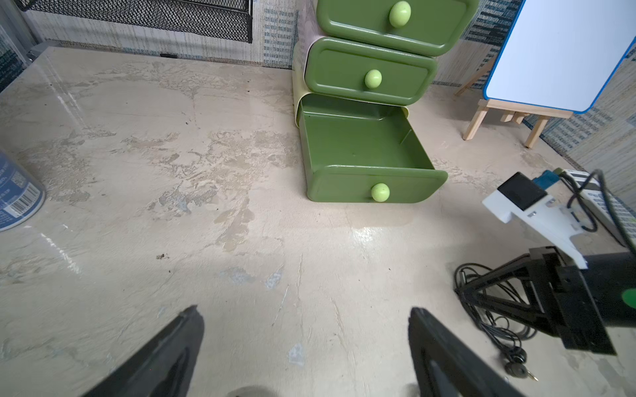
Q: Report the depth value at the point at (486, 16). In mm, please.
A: Approx. 577 mm
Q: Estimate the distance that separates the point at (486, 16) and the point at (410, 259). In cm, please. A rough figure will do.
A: Approx. 68 cm
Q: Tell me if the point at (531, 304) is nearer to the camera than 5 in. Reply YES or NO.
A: NO
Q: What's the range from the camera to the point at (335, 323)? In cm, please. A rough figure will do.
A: Approx. 23 cm
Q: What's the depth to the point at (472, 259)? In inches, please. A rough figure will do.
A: Approx. 12 in
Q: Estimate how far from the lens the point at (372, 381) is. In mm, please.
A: Approx. 207 mm
